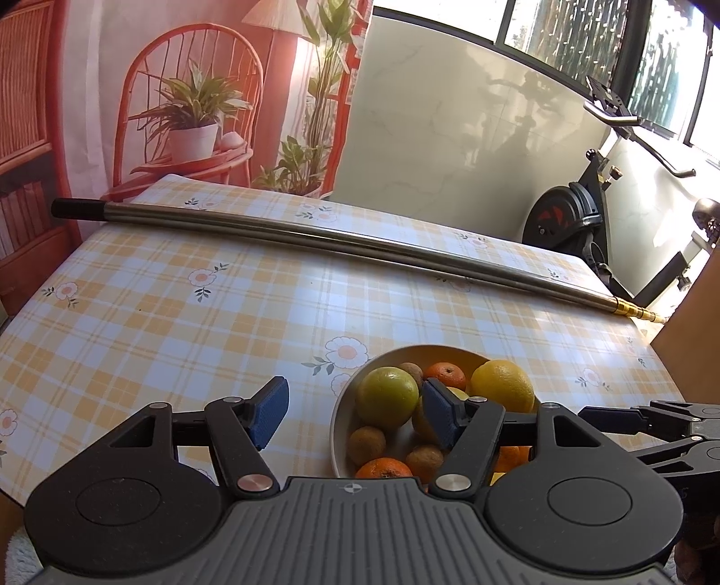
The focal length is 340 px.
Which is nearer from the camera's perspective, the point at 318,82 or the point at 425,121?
the point at 318,82

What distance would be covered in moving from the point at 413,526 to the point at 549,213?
5.099 ft

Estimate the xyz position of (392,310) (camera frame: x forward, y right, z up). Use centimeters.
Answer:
(36.5, 4.2, -0.6)

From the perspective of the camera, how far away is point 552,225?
123.7cm

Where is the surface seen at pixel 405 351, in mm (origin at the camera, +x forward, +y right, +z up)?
(284, 44, -39)

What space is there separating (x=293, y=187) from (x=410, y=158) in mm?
598

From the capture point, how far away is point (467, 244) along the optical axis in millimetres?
546

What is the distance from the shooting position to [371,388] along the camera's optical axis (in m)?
0.23

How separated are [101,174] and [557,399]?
32.12 inches

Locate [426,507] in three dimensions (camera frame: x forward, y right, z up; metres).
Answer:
(0.054, 0.014, -0.038)

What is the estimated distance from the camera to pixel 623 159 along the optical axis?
1051 millimetres

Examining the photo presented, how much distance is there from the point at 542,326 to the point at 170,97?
2.611ft

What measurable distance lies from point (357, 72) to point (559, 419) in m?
1.32

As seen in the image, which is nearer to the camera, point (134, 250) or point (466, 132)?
point (134, 250)

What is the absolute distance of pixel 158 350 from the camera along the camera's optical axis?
0.841ft

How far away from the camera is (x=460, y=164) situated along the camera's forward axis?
1.41 metres

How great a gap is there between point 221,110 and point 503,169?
129.1 centimetres

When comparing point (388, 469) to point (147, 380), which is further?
point (147, 380)

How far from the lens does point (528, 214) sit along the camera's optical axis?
1.55m

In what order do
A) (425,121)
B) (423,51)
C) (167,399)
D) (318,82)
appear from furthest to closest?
(425,121)
(423,51)
(318,82)
(167,399)

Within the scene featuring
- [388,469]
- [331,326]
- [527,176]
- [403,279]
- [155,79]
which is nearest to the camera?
[388,469]

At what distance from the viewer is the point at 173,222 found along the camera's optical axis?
0.39 m

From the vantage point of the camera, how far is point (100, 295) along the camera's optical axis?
0.28m
